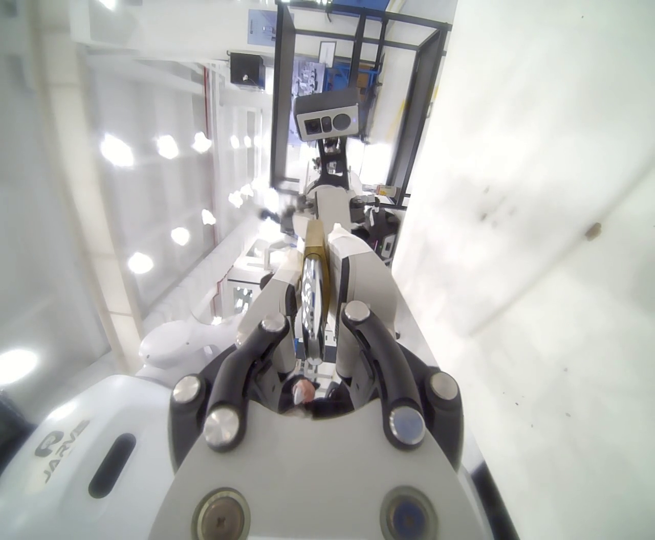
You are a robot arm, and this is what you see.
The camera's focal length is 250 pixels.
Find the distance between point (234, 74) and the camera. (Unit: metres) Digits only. 4.366
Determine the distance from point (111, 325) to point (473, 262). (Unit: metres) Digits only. 4.393
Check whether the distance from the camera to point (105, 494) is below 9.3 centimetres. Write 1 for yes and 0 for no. 0
